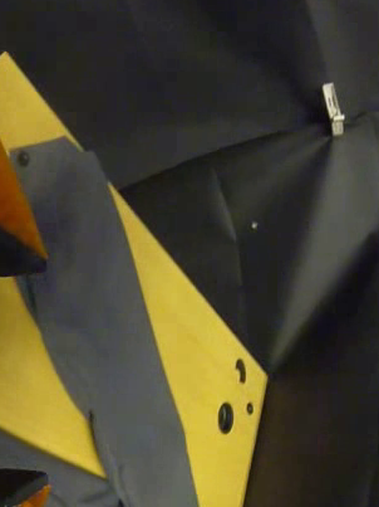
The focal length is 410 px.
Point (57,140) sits 16.3 inches from the camera.
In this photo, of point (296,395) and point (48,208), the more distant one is point (296,395).
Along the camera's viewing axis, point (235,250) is 33.7 inches out.
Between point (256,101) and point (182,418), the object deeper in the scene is point (256,101).
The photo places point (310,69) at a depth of 25.6 inches.
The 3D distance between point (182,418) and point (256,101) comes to 22.7 inches.
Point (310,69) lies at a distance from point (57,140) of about 19.9 inches.
